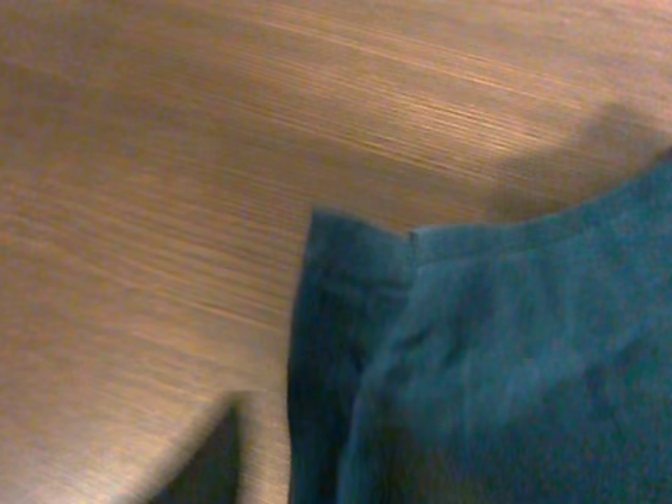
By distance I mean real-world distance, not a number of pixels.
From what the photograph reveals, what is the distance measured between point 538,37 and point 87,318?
11.57 inches

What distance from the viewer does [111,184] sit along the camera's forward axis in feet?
0.84

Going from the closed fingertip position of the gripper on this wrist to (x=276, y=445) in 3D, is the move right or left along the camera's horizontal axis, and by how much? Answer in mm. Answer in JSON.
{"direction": "left", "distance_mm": 25}

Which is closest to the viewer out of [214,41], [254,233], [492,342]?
[492,342]

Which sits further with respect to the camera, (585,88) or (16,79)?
(16,79)

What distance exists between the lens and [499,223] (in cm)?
24.0

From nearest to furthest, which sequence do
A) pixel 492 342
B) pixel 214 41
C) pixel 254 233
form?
pixel 492 342 → pixel 254 233 → pixel 214 41

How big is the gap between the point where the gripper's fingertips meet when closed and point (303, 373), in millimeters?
140

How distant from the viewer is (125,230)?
0.25 metres

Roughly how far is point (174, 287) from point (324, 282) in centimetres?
8.2

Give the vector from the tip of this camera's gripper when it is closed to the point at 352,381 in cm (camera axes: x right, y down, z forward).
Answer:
(1.4, 3.1, 13.3)

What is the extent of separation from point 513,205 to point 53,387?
0.27m

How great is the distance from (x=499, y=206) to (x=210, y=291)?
159 millimetres

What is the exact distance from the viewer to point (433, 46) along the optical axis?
0.846 ft

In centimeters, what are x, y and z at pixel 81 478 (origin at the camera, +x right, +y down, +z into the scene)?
(-13.4, 11.9, 23.1)

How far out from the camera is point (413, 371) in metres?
0.23

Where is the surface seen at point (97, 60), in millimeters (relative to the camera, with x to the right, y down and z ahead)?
(-146, -117, 270)

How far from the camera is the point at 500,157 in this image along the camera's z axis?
24.6 cm

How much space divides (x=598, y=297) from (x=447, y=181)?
0.09m

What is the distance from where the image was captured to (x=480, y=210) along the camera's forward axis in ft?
0.79

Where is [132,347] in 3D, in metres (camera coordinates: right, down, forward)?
(-0.110, 0.052, 0.240)

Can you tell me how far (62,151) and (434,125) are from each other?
21.7 cm

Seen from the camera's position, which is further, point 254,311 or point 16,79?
point 16,79

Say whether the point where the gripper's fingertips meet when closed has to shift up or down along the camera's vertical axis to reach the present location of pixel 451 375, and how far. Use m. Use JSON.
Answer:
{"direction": "down", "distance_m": 0.026}

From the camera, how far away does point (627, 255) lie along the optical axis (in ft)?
0.75

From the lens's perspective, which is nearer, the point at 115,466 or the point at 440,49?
the point at 115,466

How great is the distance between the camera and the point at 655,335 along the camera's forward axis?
221mm
